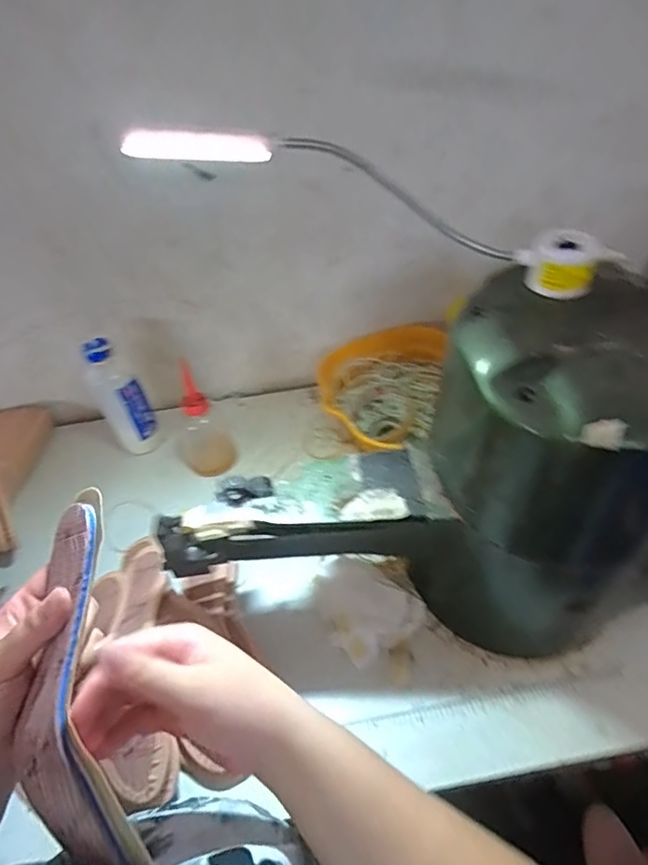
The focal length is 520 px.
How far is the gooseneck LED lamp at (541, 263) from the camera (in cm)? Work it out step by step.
Endpoints: (133, 131), (590, 285)
Physical size ≈ 31.6 cm
Size in the image = √((590 − 133)² + (285 − 131)²) = 482 px
Depth = focal length × physical size ÷ size in the image = 520 × 31.6 ÷ 482 = 34.1 cm
